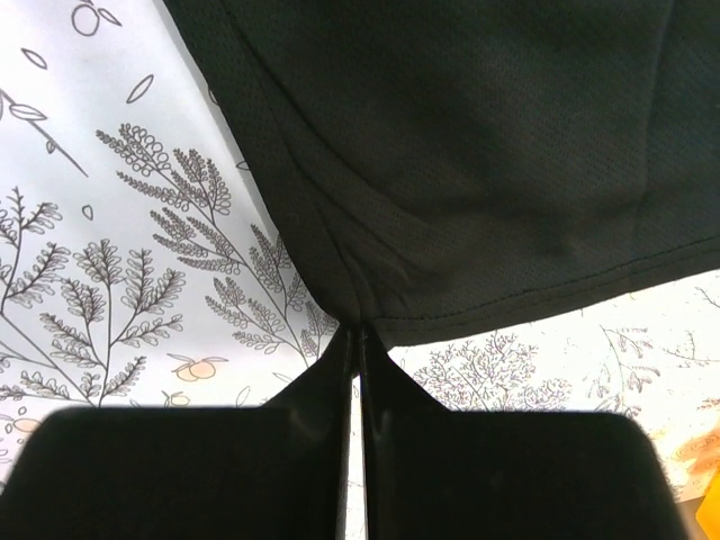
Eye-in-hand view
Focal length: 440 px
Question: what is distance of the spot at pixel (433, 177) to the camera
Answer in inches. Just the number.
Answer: 4.7

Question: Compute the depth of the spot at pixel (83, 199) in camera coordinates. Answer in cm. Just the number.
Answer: 10.8

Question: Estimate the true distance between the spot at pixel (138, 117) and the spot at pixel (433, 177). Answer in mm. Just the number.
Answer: 73

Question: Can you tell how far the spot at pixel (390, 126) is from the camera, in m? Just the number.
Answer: 0.109

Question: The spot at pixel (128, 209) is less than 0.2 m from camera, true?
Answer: Yes.

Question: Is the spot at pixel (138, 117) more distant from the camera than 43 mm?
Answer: Yes.

